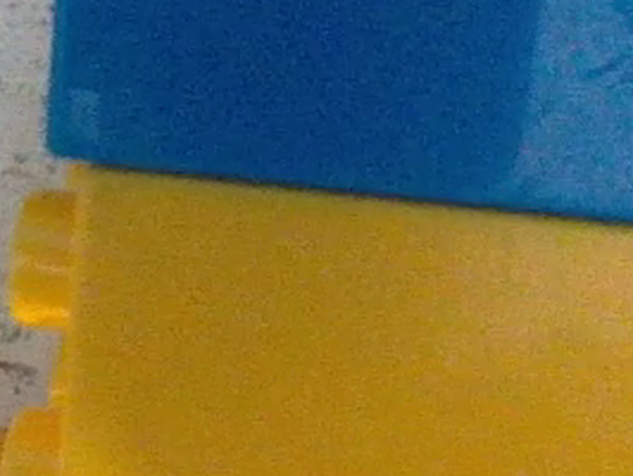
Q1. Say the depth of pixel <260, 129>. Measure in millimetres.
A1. Maybe 52 millimetres.

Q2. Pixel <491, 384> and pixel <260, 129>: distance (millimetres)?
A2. I'd say 20 millimetres.

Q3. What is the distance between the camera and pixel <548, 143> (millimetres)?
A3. Estimated at 54 millimetres.

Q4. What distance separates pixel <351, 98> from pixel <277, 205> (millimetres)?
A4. The distance is about 7 millimetres.

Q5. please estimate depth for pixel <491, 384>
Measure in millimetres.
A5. The depth is 56 millimetres.

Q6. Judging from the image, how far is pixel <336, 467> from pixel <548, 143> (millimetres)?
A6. 23 millimetres

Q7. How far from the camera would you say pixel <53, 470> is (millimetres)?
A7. Looks like 60 millimetres.

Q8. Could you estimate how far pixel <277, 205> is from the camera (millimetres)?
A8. Roughly 53 millimetres from the viewpoint.

